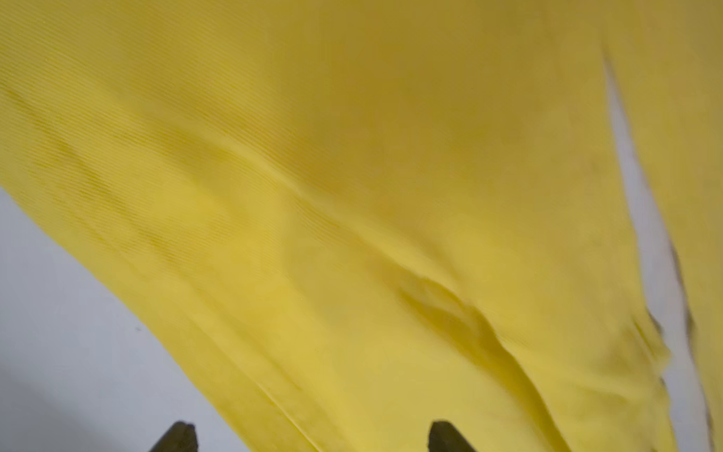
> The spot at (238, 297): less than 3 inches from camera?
no
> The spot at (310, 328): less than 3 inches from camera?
no
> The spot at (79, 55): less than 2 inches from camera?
no
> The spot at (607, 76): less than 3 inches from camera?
no
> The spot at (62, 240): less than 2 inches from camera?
no
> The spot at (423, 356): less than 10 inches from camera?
yes
